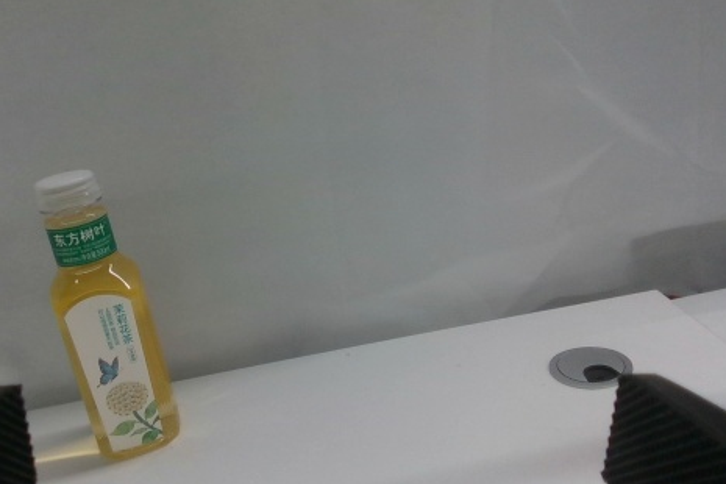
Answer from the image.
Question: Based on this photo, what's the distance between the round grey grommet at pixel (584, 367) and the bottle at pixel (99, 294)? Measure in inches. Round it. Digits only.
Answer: 14

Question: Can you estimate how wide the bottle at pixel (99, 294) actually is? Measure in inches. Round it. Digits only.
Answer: 2

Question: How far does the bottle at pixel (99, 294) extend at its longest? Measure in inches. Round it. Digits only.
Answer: 8

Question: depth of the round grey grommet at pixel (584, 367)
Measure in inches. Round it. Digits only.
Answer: 21

